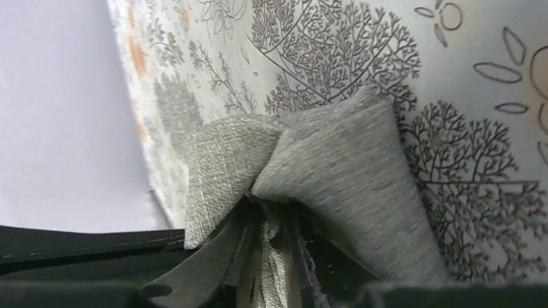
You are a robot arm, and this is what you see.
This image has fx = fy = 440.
Could you work out how far sideways the hand needs to shift to line up with the plain grey woven cloth napkin at (319, 158)? Reply in plain English. -> To be in line with the plain grey woven cloth napkin at (319, 158), the fingertips should slide 1.1 centimeters right.
